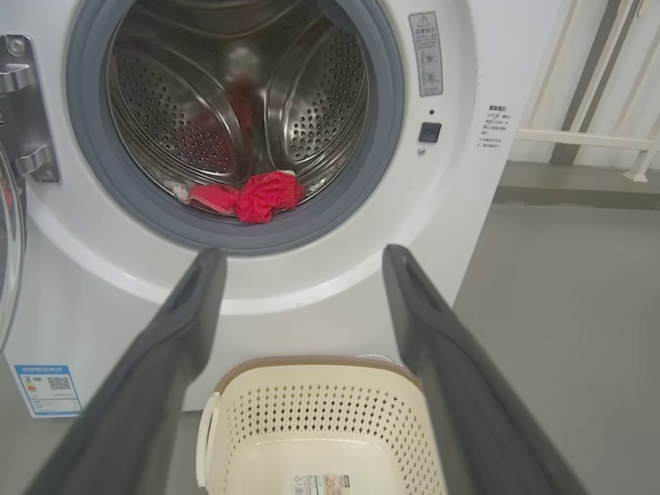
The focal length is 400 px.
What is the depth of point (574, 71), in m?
1.484
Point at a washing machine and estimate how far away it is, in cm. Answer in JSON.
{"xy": [59, 65], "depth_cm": 36.1}
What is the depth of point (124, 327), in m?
0.499
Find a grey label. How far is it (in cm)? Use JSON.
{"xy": [423, 20], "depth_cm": 38.4}
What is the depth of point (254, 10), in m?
0.654
